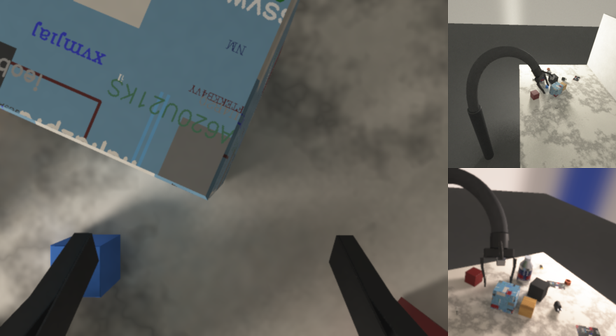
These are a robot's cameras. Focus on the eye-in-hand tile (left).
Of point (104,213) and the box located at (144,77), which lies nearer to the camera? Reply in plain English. Weighing point (104,213) against the box located at (144,77) for camera distance, the nearer is the box located at (144,77).
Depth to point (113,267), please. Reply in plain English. Relative to the camera, point (113,267) sits at a depth of 14.3 cm.
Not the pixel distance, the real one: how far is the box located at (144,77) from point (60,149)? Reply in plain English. The vector from the box located at (144,77) to point (60,149) has a length of 10.6 cm.
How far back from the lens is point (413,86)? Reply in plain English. Looking through the camera, point (413,86) is about 14.5 cm away.
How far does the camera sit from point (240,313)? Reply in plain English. In this image, the depth of point (240,313) is roughly 15.0 cm.
